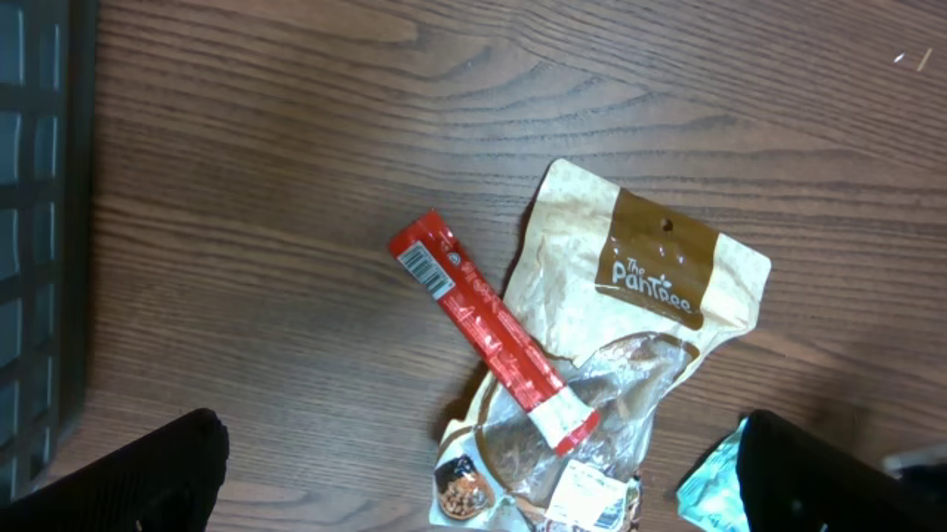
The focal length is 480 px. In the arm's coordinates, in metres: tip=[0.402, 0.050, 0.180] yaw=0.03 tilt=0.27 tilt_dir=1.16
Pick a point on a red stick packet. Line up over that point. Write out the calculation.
Red stick packet: pixel (425, 249)
Spot straight below the gripper: (437, 260)
Offset right in the picture ≈ -0.006 m
Offset up in the picture ≈ 0.006 m
Picture right, in the arm's axes = (cos(yaw), sin(yaw)) = (cos(0.03), sin(0.03)) = (1.000, 0.030)
Picture up, in the arm's axes = (-sin(yaw), cos(yaw)) = (-0.030, 1.000)
Move = offset right × picture right + offset up × picture up = -0.006 × (1.000, 0.030) + 0.006 × (-0.030, 1.000) = (-0.006, 0.006) m
New position = tip + move = (0.402, 0.050) + (-0.006, 0.006) = (0.396, 0.056) m
Distance to move = √((-0.006)² + 0.006²) = 0.008 m
Lined up already (within 0.02 m)? 0.008 < 0.02, so yes
